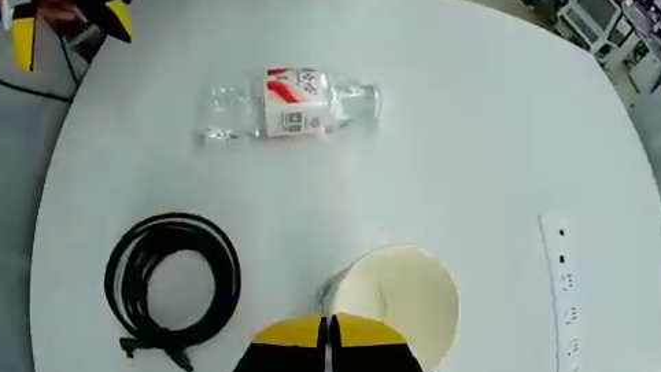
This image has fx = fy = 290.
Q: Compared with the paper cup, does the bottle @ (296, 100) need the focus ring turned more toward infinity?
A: Yes
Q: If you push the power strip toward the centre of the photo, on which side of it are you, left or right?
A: Right
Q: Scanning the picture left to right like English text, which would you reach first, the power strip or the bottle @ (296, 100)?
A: The bottle
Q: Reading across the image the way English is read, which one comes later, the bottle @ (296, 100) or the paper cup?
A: The paper cup
